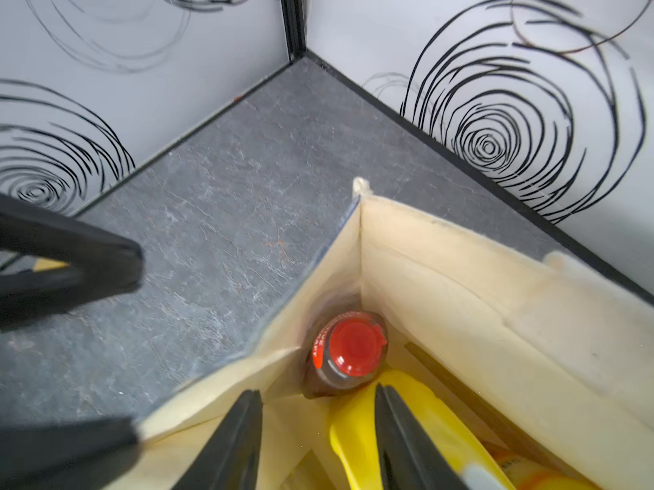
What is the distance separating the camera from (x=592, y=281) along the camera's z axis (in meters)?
0.102

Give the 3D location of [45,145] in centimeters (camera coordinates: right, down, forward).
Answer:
(-42.7, -14.1, 39.9)

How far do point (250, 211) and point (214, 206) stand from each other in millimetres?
60

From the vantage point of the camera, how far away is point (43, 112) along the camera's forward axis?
0.374m

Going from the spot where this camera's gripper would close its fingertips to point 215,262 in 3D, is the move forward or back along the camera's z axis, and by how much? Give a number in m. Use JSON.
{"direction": "forward", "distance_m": 0.299}

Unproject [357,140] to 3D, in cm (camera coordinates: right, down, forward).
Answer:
(5.0, -16.7, 47.1)

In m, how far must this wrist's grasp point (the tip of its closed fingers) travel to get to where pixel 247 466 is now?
0.028

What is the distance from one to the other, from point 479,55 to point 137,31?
19.20 inches

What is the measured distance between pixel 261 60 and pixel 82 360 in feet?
1.871

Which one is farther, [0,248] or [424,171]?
[424,171]

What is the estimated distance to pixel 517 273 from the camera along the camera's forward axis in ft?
0.361

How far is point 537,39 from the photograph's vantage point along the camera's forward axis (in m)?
0.323

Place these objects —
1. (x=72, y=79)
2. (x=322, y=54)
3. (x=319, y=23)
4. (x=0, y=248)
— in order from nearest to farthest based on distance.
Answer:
(x=0, y=248)
(x=72, y=79)
(x=319, y=23)
(x=322, y=54)

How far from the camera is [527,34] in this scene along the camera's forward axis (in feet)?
1.074

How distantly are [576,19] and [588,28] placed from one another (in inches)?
0.56

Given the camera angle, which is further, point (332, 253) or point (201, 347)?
point (201, 347)

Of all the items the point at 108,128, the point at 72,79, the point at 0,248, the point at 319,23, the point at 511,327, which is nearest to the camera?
the point at 0,248

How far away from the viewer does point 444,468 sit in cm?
6.2

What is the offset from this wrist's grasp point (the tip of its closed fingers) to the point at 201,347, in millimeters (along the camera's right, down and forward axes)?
(-162, 74, 257)

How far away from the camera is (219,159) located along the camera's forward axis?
463mm

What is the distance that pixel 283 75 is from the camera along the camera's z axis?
0.535m

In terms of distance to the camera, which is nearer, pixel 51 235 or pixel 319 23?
pixel 51 235

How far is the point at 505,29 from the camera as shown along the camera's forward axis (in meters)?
0.339

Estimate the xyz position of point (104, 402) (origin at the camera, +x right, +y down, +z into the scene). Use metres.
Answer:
(-0.276, 0.182, 0.330)

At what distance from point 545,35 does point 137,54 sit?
1.796 feet

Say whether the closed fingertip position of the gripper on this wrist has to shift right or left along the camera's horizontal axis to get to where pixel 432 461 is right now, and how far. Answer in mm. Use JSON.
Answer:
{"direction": "right", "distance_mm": 27}

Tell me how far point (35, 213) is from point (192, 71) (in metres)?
0.528
